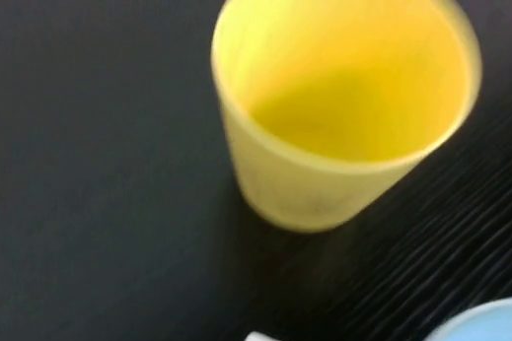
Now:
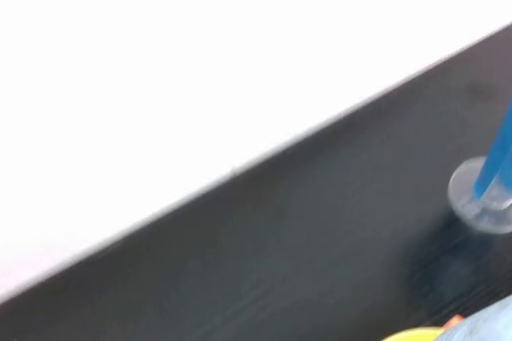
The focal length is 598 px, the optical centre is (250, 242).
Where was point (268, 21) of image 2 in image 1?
out of view
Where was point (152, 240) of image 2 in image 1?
out of view
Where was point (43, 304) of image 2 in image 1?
out of view
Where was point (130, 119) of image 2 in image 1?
out of view
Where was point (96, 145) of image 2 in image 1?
out of view
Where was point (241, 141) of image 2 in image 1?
out of view
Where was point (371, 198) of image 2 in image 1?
out of view
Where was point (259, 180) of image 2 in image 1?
out of view
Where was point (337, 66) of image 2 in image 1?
out of view
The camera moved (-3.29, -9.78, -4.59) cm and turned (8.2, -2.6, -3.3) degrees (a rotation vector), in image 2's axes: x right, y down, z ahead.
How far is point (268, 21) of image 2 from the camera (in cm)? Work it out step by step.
In image 1: out of view, so can't triangulate
Depth by eye ~ 31.8 cm
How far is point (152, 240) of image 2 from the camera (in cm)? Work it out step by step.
In image 1: out of view, so can't triangulate
Depth by eye ~ 37.5 cm
